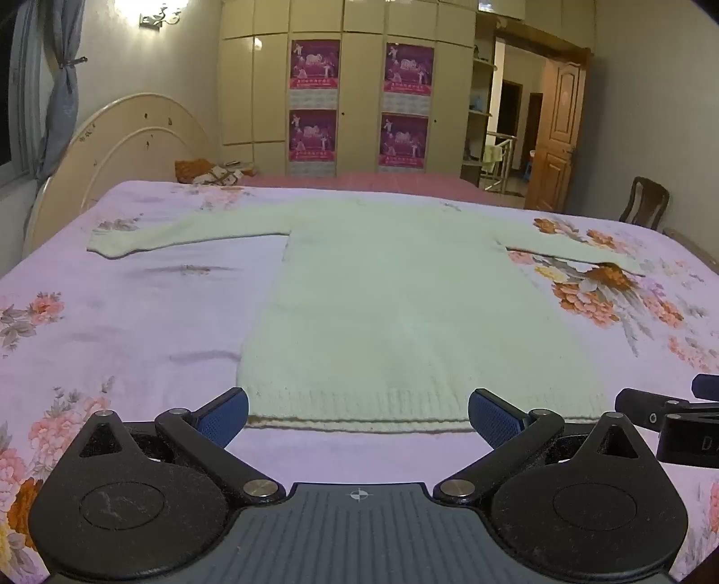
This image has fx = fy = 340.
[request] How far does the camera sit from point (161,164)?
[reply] 142.1 centimeters
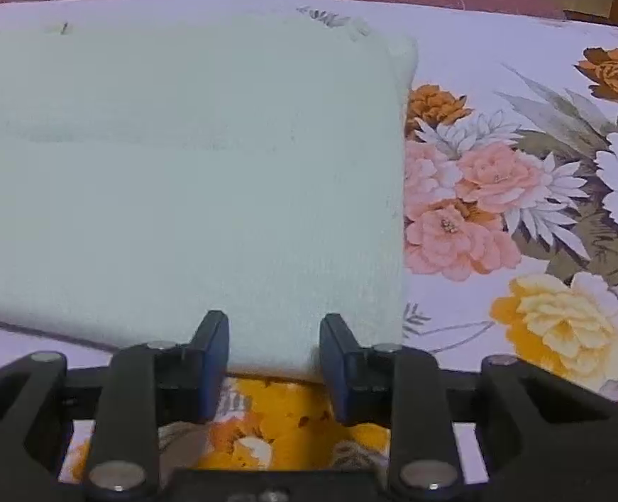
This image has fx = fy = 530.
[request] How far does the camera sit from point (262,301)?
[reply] 16.5 centimeters
